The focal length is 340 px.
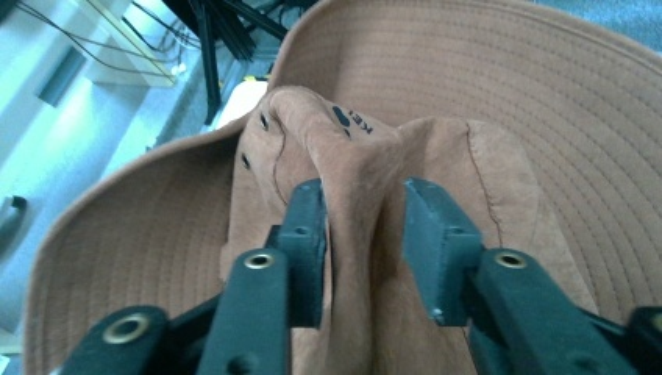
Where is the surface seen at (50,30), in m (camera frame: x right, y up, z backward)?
(-0.873, 0.490, -1.051)

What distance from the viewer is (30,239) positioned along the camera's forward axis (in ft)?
4.589

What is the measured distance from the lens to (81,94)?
1704 millimetres

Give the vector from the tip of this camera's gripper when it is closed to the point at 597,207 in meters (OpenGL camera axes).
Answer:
(0.141, -0.005, -0.077)

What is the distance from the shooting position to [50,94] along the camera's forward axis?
3.639ft

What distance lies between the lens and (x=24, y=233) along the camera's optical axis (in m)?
1.423

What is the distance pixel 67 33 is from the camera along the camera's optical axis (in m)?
1.081

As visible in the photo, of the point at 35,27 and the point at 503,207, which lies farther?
the point at 35,27

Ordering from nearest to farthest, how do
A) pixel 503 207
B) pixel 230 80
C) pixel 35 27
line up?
pixel 503 207
pixel 35 27
pixel 230 80

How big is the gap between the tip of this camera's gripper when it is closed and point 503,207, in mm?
60

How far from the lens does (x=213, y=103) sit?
1.282 meters

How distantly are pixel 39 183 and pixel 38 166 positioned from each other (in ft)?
0.358

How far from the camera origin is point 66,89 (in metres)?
1.144

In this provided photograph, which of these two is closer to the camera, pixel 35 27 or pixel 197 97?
pixel 35 27

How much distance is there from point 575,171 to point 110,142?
173.2 cm

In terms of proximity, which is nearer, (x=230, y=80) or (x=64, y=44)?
(x=64, y=44)

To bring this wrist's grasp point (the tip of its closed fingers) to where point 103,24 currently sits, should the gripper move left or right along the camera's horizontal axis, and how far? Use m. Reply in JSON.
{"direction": "left", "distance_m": 0.813}

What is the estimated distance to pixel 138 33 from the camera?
138.8cm

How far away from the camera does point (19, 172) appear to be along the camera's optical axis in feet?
3.611

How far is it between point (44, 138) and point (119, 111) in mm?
476

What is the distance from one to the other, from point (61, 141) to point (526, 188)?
2006 millimetres

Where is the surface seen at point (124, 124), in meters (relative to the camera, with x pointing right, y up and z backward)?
(-0.931, 0.284, -1.522)

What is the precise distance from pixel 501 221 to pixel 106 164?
167.6 centimetres

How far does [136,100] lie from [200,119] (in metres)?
0.413

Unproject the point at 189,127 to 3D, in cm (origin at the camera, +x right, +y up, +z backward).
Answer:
(-58.2, 24.8, -140.4)

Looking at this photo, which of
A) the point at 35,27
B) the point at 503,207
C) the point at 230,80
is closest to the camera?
the point at 503,207
